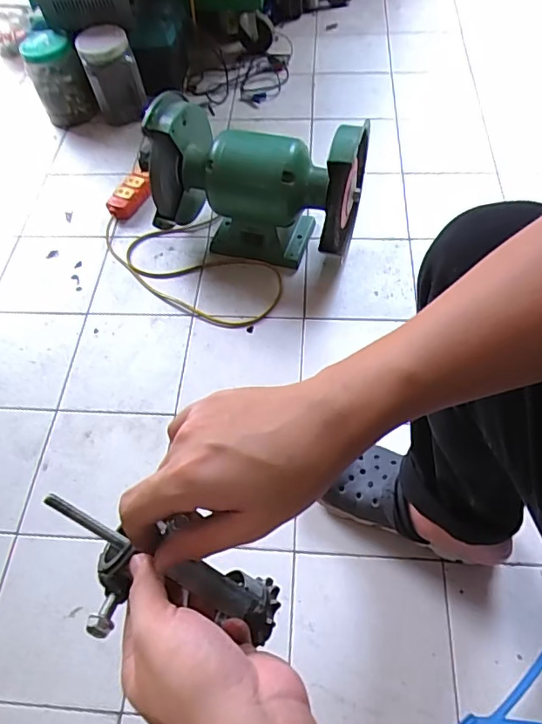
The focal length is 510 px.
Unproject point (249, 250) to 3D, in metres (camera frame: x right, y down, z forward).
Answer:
(-0.040, -0.210, 0.972)

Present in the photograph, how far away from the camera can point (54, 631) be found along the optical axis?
0.669m

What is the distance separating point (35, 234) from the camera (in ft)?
3.489

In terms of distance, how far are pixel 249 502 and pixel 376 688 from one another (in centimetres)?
50.5

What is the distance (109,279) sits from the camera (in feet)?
3.228

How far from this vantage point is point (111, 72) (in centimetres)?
115.3

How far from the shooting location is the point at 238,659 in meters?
0.228

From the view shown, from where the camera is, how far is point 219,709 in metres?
0.207

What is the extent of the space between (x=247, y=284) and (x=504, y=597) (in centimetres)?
64.1

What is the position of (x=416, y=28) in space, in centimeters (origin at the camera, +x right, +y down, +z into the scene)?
(39.4, -90.6, 139.7)

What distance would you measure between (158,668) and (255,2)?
1667mm

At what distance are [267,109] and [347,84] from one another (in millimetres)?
223

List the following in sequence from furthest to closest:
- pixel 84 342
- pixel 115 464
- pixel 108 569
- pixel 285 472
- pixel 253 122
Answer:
pixel 253 122, pixel 84 342, pixel 115 464, pixel 108 569, pixel 285 472

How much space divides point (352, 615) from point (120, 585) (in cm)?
46.0

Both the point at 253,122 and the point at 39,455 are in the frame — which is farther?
the point at 253,122

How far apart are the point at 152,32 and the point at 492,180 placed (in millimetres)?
833

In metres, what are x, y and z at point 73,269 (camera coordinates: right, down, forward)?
(-0.386, -0.182, 1.006)

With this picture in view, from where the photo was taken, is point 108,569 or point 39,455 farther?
point 39,455

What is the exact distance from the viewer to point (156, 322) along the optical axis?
3.018 feet

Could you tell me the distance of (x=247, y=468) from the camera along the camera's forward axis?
0.806 ft

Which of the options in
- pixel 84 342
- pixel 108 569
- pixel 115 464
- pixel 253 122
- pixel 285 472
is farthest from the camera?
pixel 253 122

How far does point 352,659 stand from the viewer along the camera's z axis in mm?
633

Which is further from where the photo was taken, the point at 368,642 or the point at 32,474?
the point at 32,474
